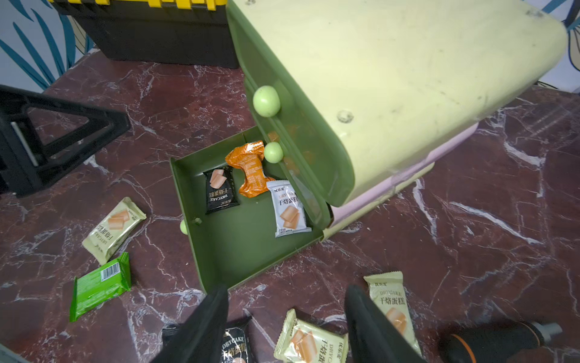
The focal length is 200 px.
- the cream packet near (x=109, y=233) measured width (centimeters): 4.5
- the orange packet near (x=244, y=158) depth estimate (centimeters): 34.4
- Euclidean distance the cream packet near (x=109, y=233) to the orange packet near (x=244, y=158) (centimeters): 22.8
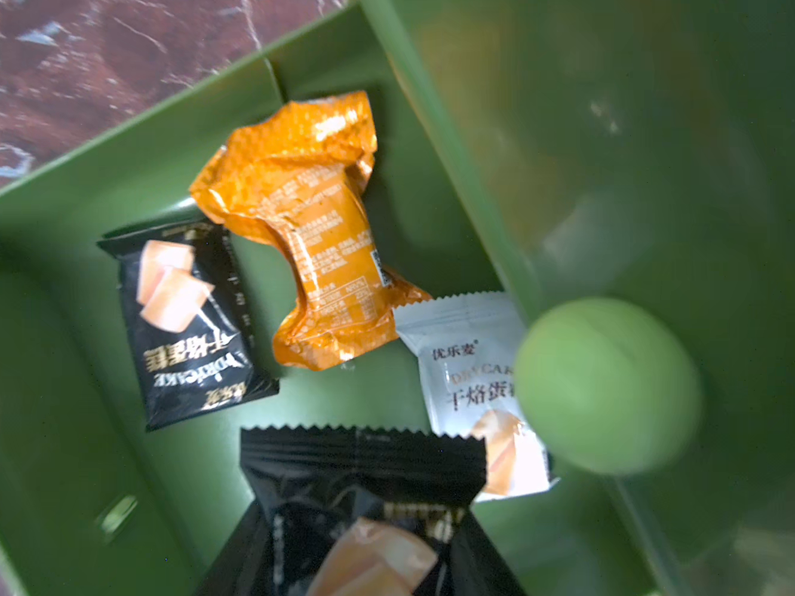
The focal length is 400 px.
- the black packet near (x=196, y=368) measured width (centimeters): 4.6
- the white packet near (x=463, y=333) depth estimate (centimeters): 14.4
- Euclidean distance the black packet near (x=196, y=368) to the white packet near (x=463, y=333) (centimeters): 10.0
